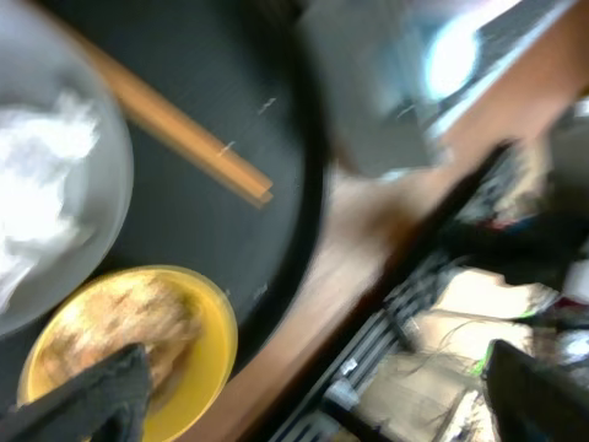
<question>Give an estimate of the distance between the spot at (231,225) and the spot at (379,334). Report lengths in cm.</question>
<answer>The spot at (231,225) and the spot at (379,334) are 21.3 cm apart.</answer>
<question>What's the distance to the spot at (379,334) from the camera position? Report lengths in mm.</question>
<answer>The spot at (379,334) sits 428 mm from the camera.</answer>
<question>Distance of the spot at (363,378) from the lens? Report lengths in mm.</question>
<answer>The depth of the spot at (363,378) is 425 mm.</answer>
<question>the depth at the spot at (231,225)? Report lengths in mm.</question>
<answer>In this image, the depth of the spot at (231,225) is roughly 326 mm.</answer>
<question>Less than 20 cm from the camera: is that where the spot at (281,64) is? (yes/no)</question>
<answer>No.</answer>
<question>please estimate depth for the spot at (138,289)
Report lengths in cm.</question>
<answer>From the viewpoint of this photo, the spot at (138,289) is 27.3 cm away.</answer>
